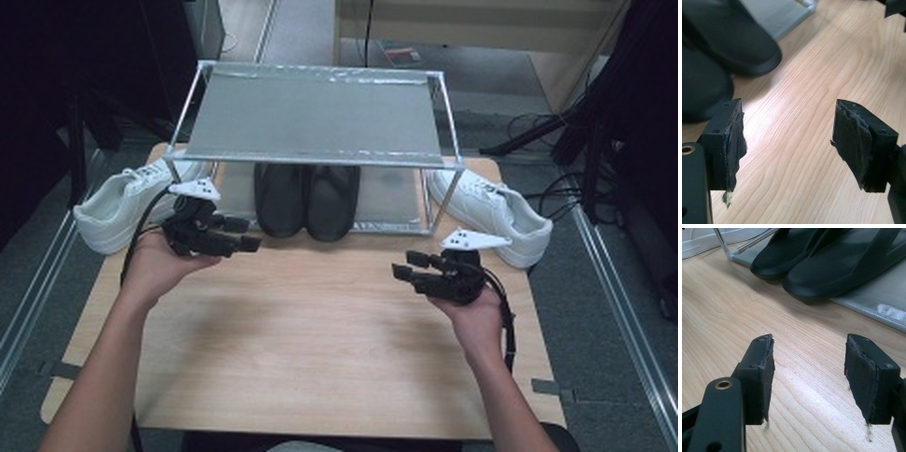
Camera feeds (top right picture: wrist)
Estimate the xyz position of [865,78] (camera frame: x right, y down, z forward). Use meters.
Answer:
(0.113, -0.053, 0.342)

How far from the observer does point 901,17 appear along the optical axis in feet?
1.623

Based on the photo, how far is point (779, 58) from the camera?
25.8 centimetres

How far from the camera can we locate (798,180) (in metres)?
0.220

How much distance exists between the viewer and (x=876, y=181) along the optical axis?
8.2 cm

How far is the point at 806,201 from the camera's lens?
212 mm

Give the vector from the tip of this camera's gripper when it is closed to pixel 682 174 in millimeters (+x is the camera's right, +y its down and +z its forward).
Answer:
(-29, 12, -57)

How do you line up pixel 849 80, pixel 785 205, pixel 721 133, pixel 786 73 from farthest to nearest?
pixel 849 80
pixel 786 73
pixel 785 205
pixel 721 133

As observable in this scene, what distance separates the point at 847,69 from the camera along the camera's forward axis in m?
0.342

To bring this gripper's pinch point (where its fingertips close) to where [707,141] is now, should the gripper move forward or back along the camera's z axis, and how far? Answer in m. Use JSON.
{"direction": "back", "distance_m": 0.042}

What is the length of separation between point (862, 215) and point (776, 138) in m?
0.122

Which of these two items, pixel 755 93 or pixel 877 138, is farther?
pixel 755 93

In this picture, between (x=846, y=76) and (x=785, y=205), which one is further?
(x=846, y=76)

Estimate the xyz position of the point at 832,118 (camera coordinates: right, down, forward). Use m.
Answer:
(0.051, 0.008, 0.279)

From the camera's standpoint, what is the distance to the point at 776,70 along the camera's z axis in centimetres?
29.3

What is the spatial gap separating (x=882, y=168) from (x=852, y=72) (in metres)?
0.282

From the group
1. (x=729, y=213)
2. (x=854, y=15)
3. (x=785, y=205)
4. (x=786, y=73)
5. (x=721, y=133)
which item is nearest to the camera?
(x=721, y=133)

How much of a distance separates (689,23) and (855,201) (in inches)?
10.71

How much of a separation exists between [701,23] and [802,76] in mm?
154

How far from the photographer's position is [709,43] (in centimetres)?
23.0

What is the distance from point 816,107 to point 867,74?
12.7 cm

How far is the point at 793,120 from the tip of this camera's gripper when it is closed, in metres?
0.144

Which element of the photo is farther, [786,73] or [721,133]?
[786,73]

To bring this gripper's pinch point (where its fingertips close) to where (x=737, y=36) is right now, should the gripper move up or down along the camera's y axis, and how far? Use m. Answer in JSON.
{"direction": "up", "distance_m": 0.102}

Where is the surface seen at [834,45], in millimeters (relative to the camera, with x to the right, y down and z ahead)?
(70, -117, 366)

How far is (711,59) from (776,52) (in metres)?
0.082

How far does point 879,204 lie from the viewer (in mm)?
237
